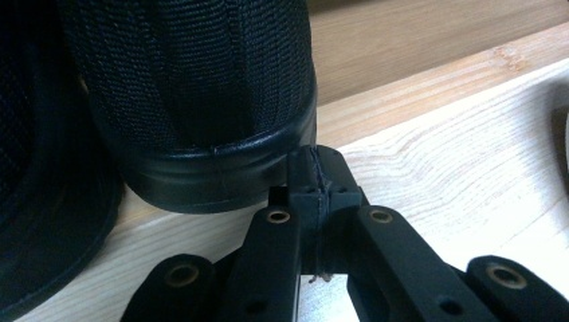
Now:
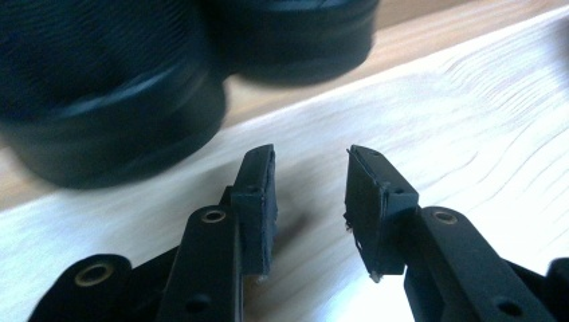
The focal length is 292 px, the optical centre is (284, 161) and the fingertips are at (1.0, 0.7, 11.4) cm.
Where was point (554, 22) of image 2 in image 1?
[531, 87]
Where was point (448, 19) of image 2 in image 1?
[404, 91]
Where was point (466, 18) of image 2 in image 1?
[427, 86]
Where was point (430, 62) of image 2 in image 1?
[379, 140]
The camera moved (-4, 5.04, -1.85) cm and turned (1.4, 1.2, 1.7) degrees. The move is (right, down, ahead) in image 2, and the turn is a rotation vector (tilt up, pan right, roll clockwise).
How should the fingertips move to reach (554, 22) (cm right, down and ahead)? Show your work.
Same point in image 1: (531, 87)
Lens distortion: small
With the camera's turn undone = (531, 87) rotated by (-1.4, -1.2, -1.7) degrees = (517, 89)
Disparity in y = 89 − 22 = 67 px
Pixels from centre = 89 − 161 = -72 px
Depth = (focal length × move down − pixels from centre × move ahead) ÷ disparity = (292 × 5.04 − (-72) × (-1.85)) ÷ 67 = (1471.68 − 133.2) ÷ 67 = 1338.48 ÷ 67 = 20.0 cm
Right of the camera = (x − centre x) × depth ÷ focal length = (554 − 284) × 20.0 ÷ 292 = 18.5 cm
Down from the camera = (y − centre y) × depth ÷ focal length = (22 − 161) × 20.0 ÷ 292 = -9.5 cm
From the fingertips = (right, down, depth) − fingertips = (18.5, -9.5, 20.0) − (1.0, 0.7, 11.4) = (17.5, -10.2, 8.6) cm
Would closing now pinch that exact spot? no
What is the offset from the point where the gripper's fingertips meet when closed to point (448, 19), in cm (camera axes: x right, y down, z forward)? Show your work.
Same point in image 1: (404, 91)
Lens distortion: small
With the camera's turn undone = (404, 91) rotated by (-1.4, -1.2, -1.7) degrees = (394, 96)
Disparity in y = 96 − 19 = 77 px
Pixels from centre = 96 − 161 = -65 px
Depth = (focal length × move down − pixels from centre × move ahead) ÷ disparity = (292 × 5.04 − (-65) × (-1.85)) ÷ 77 = (1471.68 − 120.25) ÷ 77 = 1351.43 ÷ 77 = 17.6 cm
Right of the camera = (x − centre x) × depth ÷ focal length = (448 − 284) × 17.6 ÷ 292 = 9.9 cm
Down from the camera = (y − centre y) × depth ÷ focal length = (19 − 161) × 17.6 ÷ 292 = -8.6 cm
From the fingertips = (right, down, depth) − fingertips = (9.9, -8.6, 17.6) − (1.0, 0.7, 11.4) = (8.9, -9.3, 6.2) cm
Would closing now pinch that exact spot? no
